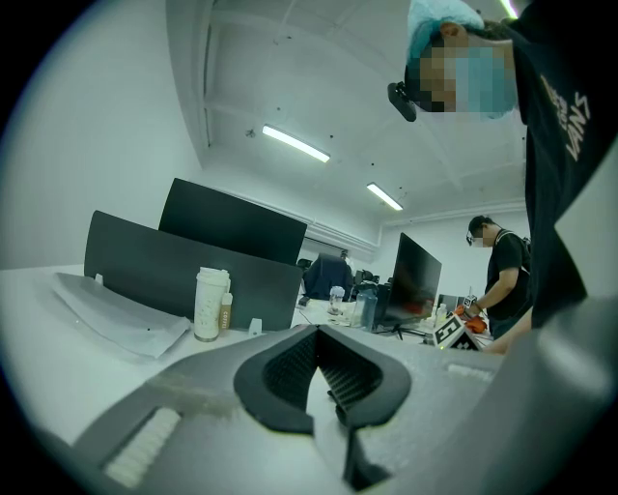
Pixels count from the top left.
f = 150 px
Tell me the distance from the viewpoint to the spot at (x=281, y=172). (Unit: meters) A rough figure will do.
Approximately 3.2m

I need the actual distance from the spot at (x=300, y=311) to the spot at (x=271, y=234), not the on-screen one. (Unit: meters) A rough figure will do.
Approximately 0.5m

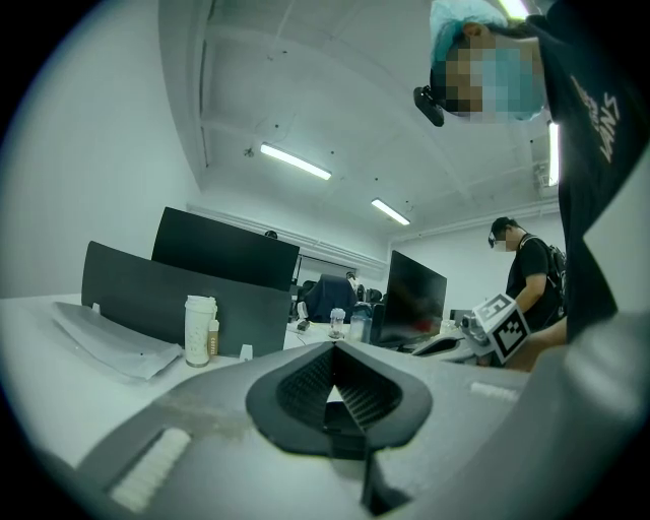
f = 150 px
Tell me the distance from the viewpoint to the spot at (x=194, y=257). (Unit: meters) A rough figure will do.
Approximately 0.5m

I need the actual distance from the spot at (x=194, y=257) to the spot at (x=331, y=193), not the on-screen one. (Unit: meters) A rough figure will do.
Approximately 3.3m

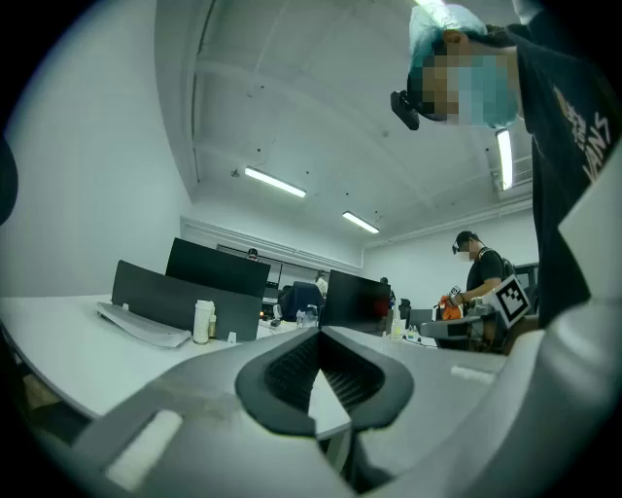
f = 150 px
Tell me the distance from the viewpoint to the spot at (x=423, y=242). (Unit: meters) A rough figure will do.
Approximately 3.2m

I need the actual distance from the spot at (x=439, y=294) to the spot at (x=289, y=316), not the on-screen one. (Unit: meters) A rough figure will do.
Approximately 3.2m

